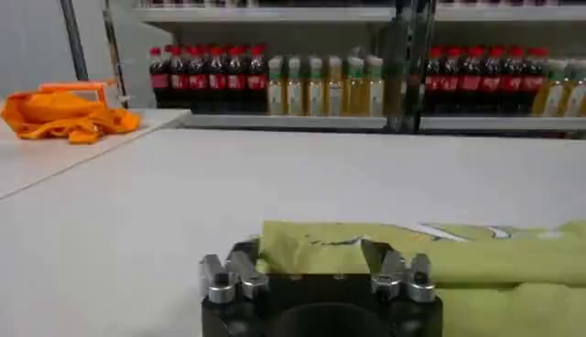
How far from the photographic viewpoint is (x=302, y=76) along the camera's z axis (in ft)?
3.547

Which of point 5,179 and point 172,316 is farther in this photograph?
point 5,179

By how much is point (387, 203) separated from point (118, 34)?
4.872ft

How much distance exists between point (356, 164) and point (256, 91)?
0.728m

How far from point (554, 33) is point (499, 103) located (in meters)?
0.509

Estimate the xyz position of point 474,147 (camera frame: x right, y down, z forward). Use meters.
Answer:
(0.318, -0.043, 0.528)

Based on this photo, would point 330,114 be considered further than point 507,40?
No

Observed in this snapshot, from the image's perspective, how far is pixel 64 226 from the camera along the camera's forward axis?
28.3 centimetres

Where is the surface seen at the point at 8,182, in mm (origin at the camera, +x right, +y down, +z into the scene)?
(-361, 13, 380)

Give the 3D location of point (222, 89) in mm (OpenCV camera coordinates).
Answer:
(-254, -297, 1082)

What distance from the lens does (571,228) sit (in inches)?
10.80

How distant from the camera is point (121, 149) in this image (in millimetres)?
510

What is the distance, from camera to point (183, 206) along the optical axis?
0.323 meters

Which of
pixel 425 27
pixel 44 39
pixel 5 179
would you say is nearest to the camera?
pixel 5 179

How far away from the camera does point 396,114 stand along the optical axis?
1.012 meters

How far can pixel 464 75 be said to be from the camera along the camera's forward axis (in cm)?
103.9

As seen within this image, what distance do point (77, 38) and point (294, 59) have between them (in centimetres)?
140.5

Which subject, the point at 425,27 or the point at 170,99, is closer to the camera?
the point at 425,27

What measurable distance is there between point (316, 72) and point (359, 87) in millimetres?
161

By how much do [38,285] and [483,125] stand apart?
1.229 meters

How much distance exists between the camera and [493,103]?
1.071 m

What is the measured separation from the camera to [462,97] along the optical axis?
3.495 ft

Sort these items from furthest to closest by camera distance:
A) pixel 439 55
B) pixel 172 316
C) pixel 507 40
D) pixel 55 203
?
pixel 507 40
pixel 439 55
pixel 55 203
pixel 172 316
